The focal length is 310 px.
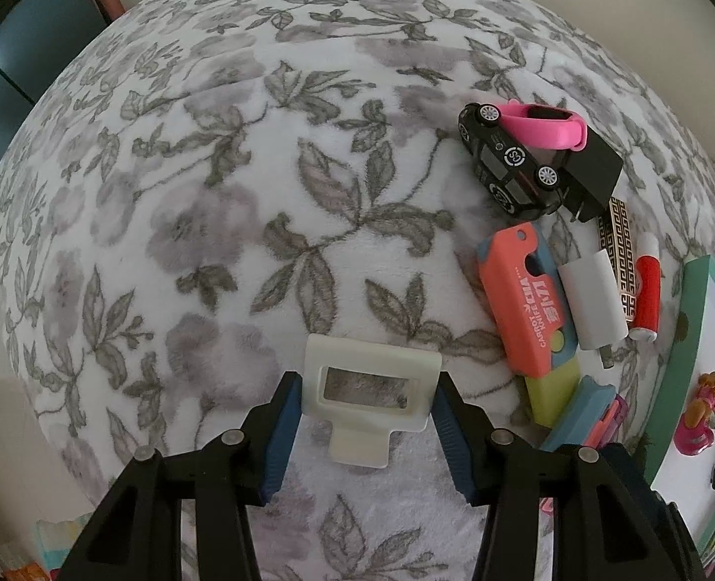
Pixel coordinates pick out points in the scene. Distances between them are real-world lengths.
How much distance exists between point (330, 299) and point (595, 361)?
0.154m

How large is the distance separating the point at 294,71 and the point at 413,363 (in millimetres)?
199

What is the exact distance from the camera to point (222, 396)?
0.134 meters

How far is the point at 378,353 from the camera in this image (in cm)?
10.4

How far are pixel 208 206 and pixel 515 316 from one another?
0.166 meters

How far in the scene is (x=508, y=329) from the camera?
4.93 inches

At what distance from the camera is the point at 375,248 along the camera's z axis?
147mm

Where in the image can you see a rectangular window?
(360, 357)

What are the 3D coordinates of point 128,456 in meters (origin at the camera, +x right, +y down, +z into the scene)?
(-0.140, 0.098, 0.126)

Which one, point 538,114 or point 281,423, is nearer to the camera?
point 281,423

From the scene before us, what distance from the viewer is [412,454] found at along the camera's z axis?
0.422 feet

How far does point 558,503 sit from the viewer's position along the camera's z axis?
53 mm

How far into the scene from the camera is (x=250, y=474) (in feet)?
0.209

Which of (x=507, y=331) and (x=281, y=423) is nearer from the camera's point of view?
(x=281, y=423)

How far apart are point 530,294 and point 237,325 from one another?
0.450ft

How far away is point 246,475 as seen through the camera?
63 millimetres

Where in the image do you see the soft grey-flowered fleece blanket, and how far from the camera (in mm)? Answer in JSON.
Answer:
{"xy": [216, 208], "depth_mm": 152}

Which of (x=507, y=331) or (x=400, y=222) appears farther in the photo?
(x=400, y=222)

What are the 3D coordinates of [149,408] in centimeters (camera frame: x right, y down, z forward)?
(-11.6, 6.4, 13.2)
